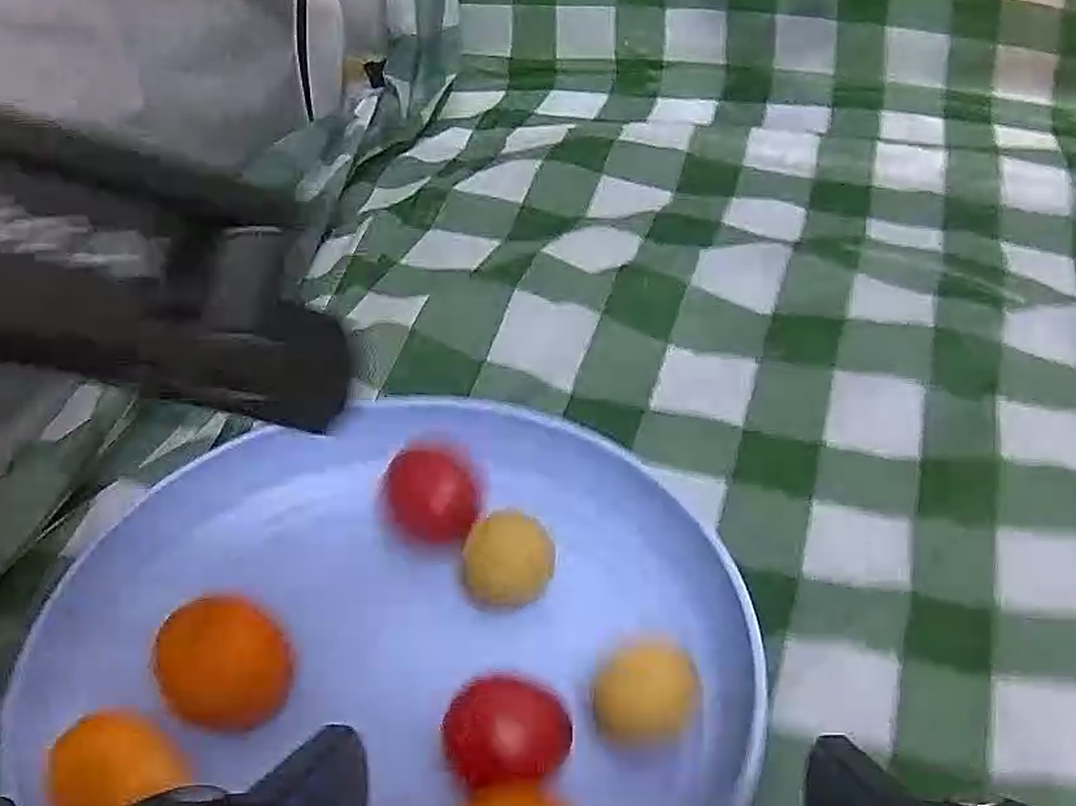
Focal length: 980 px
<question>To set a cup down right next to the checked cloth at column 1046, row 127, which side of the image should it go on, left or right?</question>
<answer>Right.</answer>
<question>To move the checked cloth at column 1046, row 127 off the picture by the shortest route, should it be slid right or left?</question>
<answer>Right.</answer>
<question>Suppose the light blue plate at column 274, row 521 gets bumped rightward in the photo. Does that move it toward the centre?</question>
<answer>Yes.</answer>
